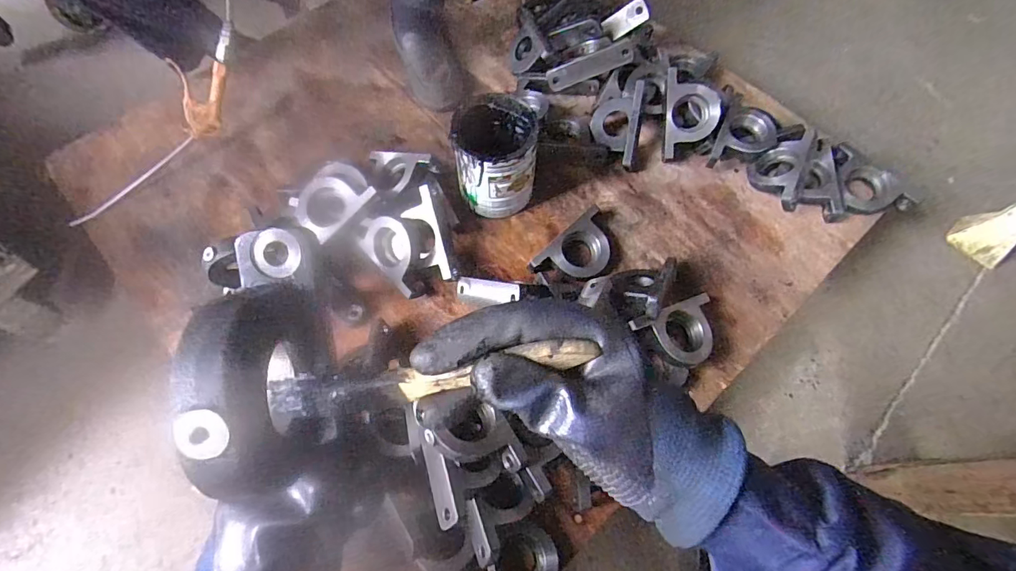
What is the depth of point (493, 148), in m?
0.70
